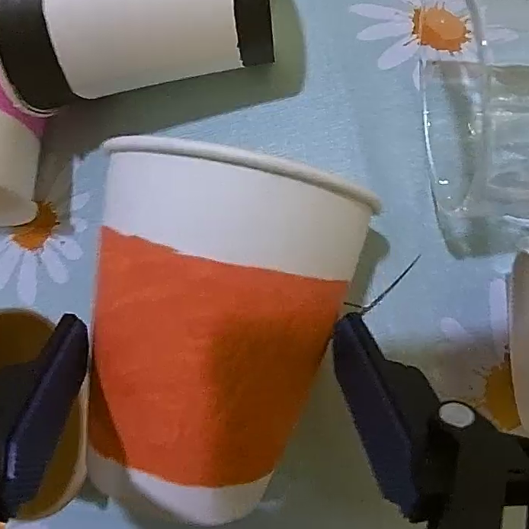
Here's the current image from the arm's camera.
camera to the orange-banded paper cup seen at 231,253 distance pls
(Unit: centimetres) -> 8.9
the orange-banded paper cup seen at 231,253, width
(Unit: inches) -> 2.2
